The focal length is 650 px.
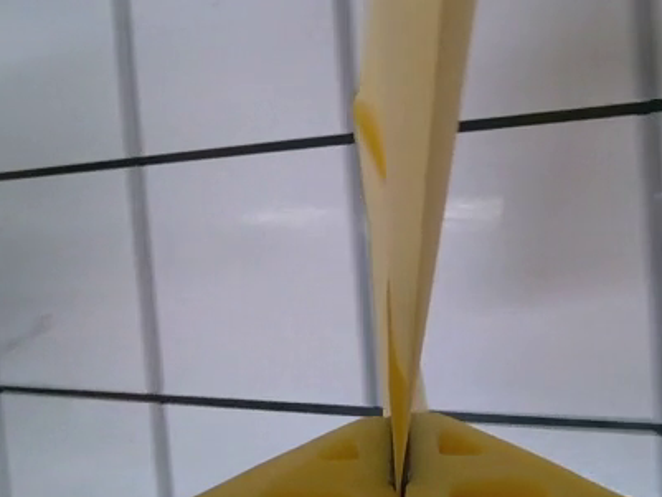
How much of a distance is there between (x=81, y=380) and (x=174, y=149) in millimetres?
116

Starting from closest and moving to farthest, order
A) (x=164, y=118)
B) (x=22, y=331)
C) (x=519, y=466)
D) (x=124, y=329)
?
(x=519, y=466)
(x=164, y=118)
(x=124, y=329)
(x=22, y=331)

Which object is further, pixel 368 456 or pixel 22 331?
pixel 22 331

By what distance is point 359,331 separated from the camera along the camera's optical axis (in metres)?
0.240

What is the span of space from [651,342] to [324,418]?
12.0cm

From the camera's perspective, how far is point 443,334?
0.743 ft

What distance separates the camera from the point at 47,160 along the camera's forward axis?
0.299 meters

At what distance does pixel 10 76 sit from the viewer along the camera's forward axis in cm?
30.3

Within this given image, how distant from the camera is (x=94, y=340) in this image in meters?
0.298

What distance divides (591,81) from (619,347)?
0.084 metres

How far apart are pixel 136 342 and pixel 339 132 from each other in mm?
130

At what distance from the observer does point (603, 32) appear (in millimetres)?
191

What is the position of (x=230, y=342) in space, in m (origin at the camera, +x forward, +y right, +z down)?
(0.266, -0.039, 0.037)

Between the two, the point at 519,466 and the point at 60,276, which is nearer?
the point at 519,466

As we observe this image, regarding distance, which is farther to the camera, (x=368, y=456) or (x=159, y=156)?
(x=159, y=156)

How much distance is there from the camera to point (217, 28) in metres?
0.252

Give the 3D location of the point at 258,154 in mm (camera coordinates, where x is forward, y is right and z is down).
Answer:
(251, -27, -36)

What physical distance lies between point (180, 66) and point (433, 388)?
0.519 feet

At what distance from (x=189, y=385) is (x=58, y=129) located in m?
0.126

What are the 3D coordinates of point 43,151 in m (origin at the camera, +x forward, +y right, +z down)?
(0.299, -0.128, -0.044)

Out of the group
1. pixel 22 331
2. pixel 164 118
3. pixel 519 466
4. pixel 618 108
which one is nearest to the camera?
pixel 519 466

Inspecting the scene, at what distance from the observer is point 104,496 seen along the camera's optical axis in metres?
0.306

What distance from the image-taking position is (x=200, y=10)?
254 millimetres
